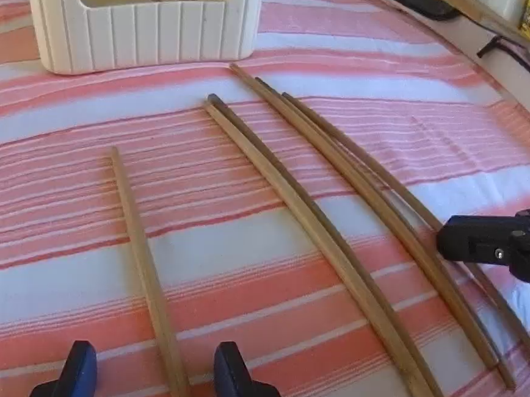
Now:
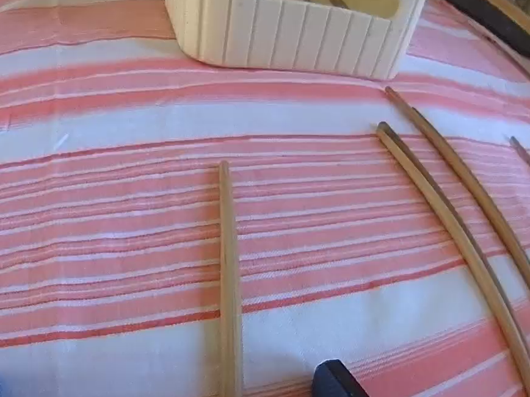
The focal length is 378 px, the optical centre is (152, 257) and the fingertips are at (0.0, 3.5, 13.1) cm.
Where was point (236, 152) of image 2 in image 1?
[57, 142]
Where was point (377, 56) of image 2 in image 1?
[220, 38]
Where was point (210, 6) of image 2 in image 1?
[50, 25]
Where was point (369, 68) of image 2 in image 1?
[215, 51]
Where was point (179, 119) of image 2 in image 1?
[19, 124]
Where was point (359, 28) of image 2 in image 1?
[192, 16]
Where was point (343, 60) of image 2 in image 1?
[185, 48]
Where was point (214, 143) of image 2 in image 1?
[40, 139]
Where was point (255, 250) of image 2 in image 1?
[51, 215]
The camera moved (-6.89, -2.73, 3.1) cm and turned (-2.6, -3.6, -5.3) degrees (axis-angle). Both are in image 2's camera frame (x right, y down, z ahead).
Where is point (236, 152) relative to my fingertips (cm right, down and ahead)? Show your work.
Match in image 1: (57, 142)
Lens distortion: small
Without the rotation = (57, 142) rotated by (2.6, 3.6, 5.3) degrees = (92, 117)
Disparity in x = 92 - 236 = -144 px
Pixels from centre = 92 - 152 = -60 px
Depth = (focal length · move right - pixels from centre · move ahead) / disparity = (378 · (-6.89) - (-60) · 3.1) / (-144) = (-2604.42 - (-186)) / (-144) = -2418.42 / (-144) = 16.8 cm
Right of the camera ≈ 3.9 cm
Down from the camera ≈ -4.9 cm
From the fingertips = (right, down, depth) - fingertips = (3.9, -4.9, 16.8) - (0.0, 3.5, 13.1) = (3.9, -8.4, 3.7) cm
If I closed now, would that point be between the fingertips? no
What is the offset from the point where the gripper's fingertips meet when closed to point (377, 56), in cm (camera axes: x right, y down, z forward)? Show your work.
Match in image 1: (220, 38)
Lens distortion: too large to triangulate
Estimated depth ≈ 18.5 cm
Right of the camera ≈ 14.5 cm
Down from the camera ≈ -13.0 cm
From the fingertips = (right, down, depth) - fingertips = (14.5, -13.0, 18.5) - (0.0, 3.5, 13.1) = (14.5, -16.5, 5.4) cm
If I closed now, would that point be between the fingertips? no
